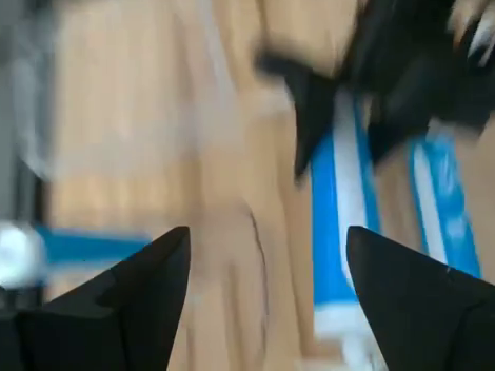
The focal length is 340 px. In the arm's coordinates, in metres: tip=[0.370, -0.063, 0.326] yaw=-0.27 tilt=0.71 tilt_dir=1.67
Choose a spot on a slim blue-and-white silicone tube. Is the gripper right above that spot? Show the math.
Slim blue-and-white silicone tube: at (434, 172)
Spot straight below the gripper: (329, 278)
Gap right in the picture ≈ 0.119 m
Gap up in the picture ≈ 0.105 m
Picture right, in the arm's axes = (cos(yaw), sin(yaw)) = (cos(-0.27), sin(-0.27)) = (0.964, -0.267)
Picture up, in the arm's axes = (-sin(yaw), cos(yaw)) = (0.267, 0.964)
Move = gap right · picture right + gap up · picture up = 0.119 · (0.964, -0.267) + 0.105 · (0.267, 0.964) = (0.143, 0.069) m
Goal = tip + move = (0.370, -0.063) + (0.143, 0.069) = (0.513, 0.006) m
Distance to move = √(0.143² + 0.069²) = 0.159 m
Lined up (within 0.02 m)? 0.159 ≥ 0.02, so no
